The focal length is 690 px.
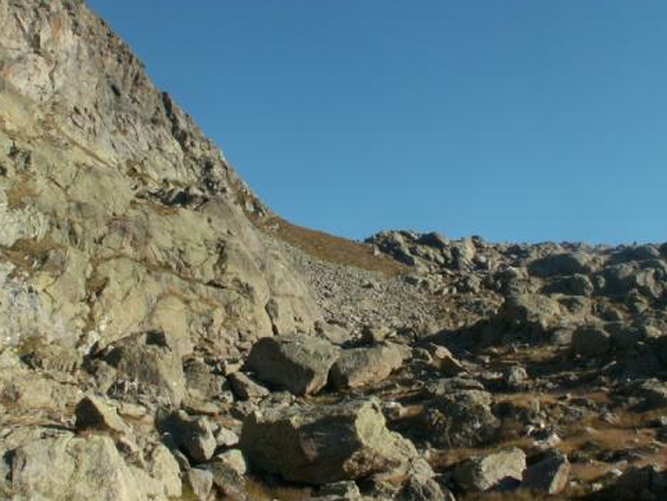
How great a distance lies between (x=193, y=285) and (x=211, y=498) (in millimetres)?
29712

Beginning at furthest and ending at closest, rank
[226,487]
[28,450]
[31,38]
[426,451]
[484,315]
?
[484,315], [31,38], [426,451], [226,487], [28,450]

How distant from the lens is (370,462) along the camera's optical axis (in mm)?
23715

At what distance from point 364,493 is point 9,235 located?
28653 mm

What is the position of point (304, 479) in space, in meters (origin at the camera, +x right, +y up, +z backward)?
(-1.01, -7.92, -24.16)

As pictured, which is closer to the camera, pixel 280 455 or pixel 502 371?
pixel 280 455

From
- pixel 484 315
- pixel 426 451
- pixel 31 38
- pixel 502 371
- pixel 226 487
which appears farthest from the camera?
pixel 484 315

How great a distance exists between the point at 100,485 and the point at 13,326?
2236cm

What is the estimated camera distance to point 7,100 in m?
53.4

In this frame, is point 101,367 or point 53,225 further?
point 53,225

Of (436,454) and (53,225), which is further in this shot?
(53,225)

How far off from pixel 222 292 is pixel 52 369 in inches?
796

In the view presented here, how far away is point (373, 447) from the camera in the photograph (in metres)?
23.8

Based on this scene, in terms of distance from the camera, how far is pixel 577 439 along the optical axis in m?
28.6

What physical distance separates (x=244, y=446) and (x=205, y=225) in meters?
34.2

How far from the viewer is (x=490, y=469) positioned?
77.0 feet

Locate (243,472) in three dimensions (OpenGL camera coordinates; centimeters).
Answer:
(-307, -756, -2379)

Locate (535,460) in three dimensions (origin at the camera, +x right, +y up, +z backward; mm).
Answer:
(7487, -7733, -25691)

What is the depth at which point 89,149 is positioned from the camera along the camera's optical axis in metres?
65.2

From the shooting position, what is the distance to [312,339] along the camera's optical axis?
43.1 metres

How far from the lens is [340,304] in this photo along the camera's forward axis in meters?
74.4

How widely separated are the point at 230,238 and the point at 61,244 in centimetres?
1702

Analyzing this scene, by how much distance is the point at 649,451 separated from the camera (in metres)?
25.9
